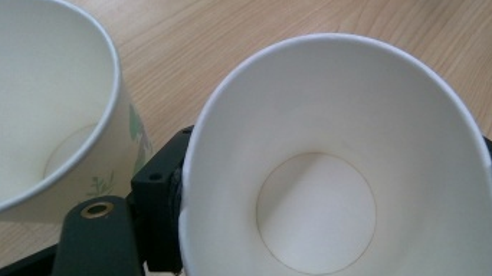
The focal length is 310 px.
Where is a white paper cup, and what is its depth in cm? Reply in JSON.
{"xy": [315, 213], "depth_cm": 12.7}
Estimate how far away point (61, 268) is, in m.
0.051
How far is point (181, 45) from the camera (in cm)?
19.3
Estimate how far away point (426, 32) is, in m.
0.220
